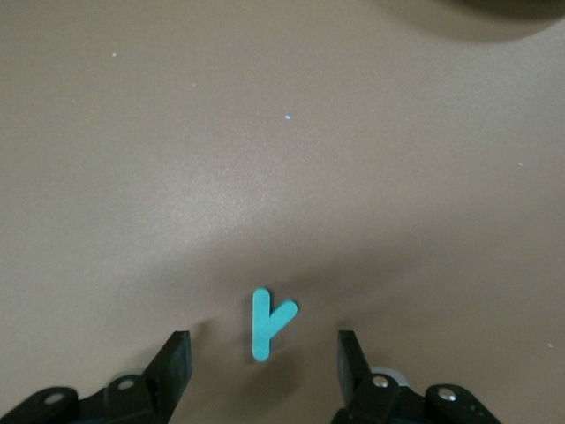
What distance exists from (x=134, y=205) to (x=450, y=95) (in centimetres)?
18.5

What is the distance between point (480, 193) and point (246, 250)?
135mm

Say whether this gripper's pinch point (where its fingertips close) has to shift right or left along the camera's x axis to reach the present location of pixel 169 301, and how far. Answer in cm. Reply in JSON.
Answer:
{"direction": "left", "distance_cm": 4.9}

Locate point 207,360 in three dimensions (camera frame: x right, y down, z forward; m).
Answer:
(-0.040, 0.074, 0.175)

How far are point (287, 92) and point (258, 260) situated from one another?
93 mm

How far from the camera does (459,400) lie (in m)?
0.099

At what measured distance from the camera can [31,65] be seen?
0.178m

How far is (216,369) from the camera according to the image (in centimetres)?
17.5

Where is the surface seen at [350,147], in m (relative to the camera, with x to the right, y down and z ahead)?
(0.036, -0.038, 0.188)

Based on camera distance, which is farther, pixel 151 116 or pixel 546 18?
pixel 546 18

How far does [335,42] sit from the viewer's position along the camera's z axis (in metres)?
0.192

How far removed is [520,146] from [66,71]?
25.5 cm

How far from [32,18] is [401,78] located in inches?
7.95

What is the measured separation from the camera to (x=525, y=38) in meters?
0.201

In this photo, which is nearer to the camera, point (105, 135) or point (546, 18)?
point (105, 135)

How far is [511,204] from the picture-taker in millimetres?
193

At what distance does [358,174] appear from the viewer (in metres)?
0.188

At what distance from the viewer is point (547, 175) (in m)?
0.196

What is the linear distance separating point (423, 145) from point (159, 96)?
0.483 ft

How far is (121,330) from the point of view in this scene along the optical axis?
0.173 m

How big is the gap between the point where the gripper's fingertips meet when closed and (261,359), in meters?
0.012

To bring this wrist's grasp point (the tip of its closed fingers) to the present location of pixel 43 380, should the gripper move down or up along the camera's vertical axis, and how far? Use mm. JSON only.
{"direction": "down", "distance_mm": 19}

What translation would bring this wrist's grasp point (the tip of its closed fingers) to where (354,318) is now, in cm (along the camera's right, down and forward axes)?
(4.7, -0.8, 1.8)

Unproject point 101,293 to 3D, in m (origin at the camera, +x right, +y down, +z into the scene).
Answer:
(-0.093, 0.040, 0.173)
